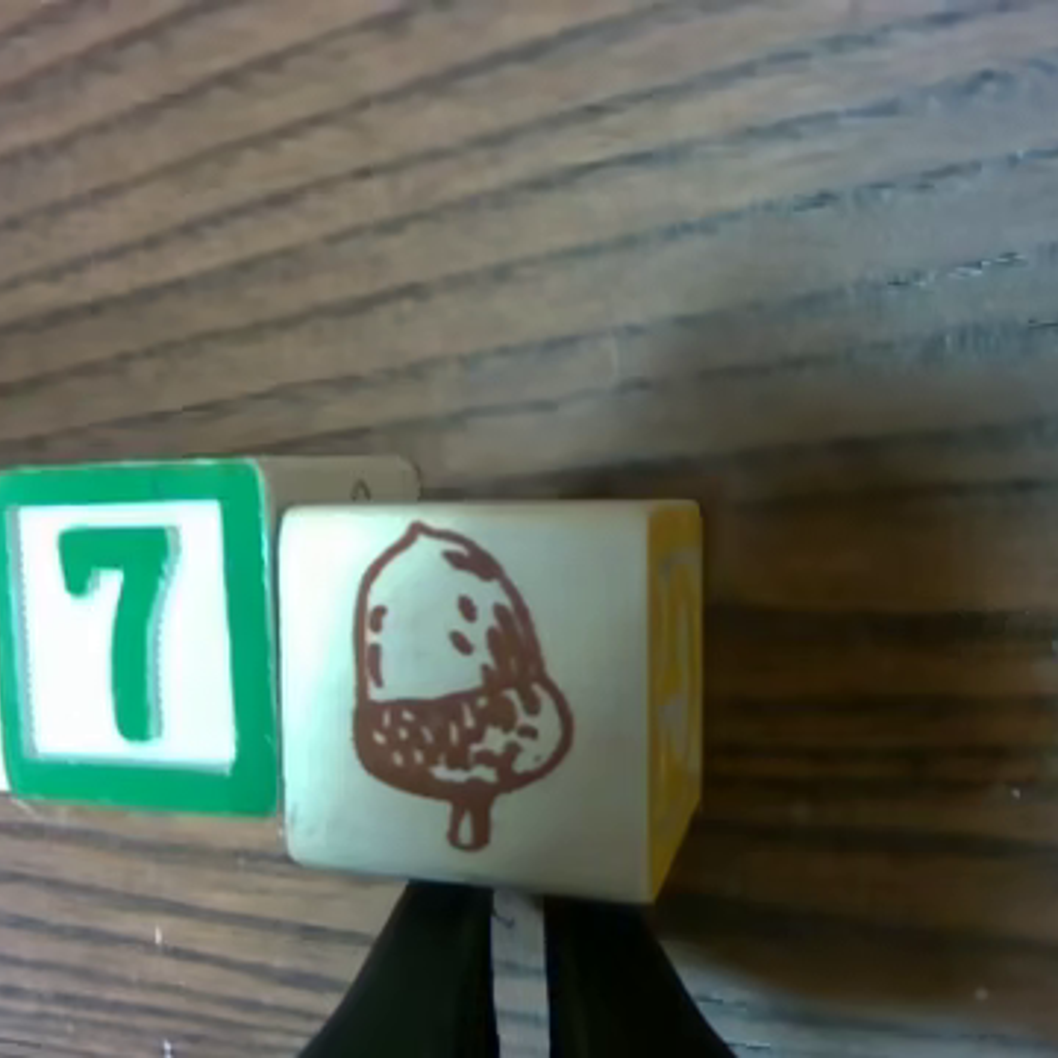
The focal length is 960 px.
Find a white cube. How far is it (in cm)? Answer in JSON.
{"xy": [489, 621], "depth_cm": 7.2}
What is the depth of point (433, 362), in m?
0.105
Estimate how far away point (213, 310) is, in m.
0.113
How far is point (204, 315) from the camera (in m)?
0.113
